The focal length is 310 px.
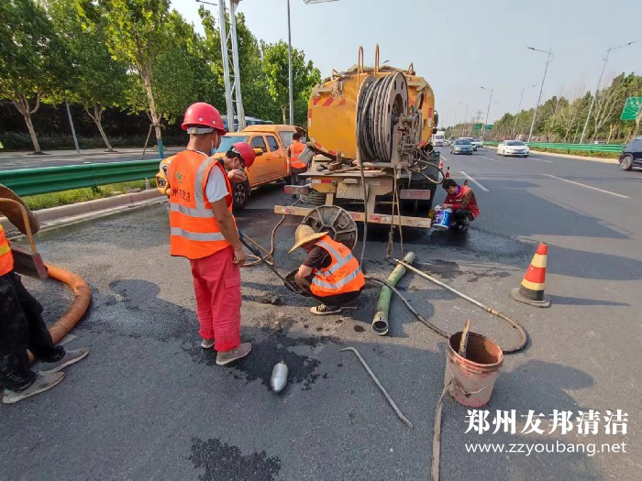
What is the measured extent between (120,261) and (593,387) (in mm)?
5343

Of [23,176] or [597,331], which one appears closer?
[597,331]

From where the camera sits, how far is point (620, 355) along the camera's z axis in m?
2.63

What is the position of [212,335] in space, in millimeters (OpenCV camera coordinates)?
(-942, 826, 2719)

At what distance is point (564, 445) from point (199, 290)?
264 centimetres

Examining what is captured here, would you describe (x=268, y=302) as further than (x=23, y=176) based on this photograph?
No

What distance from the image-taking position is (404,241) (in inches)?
212

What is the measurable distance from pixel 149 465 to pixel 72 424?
684 mm

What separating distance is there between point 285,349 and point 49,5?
99.5 feet

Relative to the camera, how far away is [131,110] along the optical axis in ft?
81.9

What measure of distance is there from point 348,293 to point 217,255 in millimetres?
1321

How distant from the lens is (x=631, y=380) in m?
2.35

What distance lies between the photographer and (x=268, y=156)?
8625mm

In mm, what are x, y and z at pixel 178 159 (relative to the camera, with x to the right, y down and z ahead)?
(-980, -555, 2156)

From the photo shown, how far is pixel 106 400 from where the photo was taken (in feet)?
7.22

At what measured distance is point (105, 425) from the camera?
201 cm

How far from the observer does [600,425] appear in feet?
6.57

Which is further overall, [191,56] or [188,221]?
[191,56]

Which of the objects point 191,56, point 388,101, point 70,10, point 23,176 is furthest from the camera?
point 191,56

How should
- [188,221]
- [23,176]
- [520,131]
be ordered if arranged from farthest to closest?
[520,131], [23,176], [188,221]

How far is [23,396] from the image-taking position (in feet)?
7.13

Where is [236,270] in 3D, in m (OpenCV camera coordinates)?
(-0.66, 0.24, 2.45)

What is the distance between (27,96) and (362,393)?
2702cm
